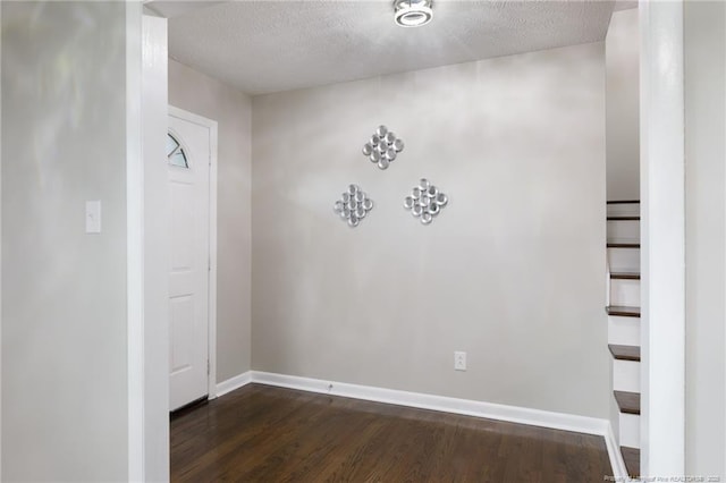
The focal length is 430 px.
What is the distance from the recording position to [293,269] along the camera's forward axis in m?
3.74

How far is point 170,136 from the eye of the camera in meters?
3.14

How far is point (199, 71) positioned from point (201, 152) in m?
0.61

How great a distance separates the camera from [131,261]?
1597 millimetres

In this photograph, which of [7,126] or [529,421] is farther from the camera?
[529,421]

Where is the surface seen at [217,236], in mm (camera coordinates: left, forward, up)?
(1186, 3527, 42)

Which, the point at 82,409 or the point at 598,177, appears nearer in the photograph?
the point at 82,409

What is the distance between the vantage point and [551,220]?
293 cm

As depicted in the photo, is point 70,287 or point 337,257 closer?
point 70,287

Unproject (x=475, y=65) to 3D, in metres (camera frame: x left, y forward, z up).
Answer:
(-0.81, 3.11, 1.27)

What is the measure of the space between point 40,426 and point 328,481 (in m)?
1.35

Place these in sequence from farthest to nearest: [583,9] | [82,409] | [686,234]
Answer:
1. [583,9]
2. [82,409]
3. [686,234]

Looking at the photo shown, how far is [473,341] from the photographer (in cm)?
314

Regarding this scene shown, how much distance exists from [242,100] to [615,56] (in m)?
2.99

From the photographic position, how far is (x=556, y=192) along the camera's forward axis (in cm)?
292

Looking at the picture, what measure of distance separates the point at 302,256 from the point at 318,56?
5.22 feet

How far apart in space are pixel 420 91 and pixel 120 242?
242 centimetres

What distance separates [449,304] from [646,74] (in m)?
2.31

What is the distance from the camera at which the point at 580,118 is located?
2.85m

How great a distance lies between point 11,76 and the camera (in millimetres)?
1825

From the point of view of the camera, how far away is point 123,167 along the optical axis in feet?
5.28

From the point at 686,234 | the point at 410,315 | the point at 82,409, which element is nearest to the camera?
the point at 686,234

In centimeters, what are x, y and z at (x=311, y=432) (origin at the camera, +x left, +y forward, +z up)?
(34, 286, -126)
